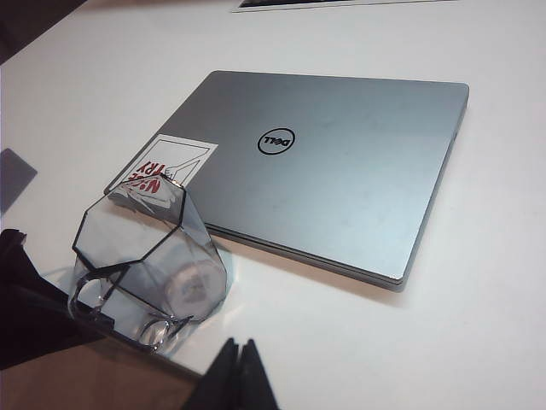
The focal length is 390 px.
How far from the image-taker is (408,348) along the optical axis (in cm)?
26.0

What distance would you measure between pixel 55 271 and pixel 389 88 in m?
0.389

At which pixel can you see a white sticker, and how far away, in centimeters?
[167,167], 42.1 centimeters

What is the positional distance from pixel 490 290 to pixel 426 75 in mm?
264

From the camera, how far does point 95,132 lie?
0.550 meters

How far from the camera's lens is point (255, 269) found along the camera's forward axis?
33.2cm

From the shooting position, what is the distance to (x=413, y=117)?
36.9 cm

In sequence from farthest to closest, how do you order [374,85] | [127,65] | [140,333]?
1. [127,65]
2. [374,85]
3. [140,333]

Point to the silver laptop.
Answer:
(333, 161)

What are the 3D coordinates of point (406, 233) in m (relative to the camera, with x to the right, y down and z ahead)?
(0.096, 0.022, 0.291)

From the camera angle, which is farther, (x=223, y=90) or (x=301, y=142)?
(x=223, y=90)

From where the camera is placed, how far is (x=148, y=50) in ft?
2.238

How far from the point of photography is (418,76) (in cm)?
44.1

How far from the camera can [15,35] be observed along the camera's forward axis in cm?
116.1

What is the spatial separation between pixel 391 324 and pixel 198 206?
202 millimetres

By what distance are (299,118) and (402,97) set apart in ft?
0.344

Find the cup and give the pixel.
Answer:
(145, 257)

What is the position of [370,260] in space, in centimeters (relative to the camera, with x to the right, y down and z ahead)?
(6.8, 4.2, 28.5)

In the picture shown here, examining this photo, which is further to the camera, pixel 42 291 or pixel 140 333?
pixel 140 333

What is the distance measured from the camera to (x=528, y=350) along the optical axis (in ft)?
0.788
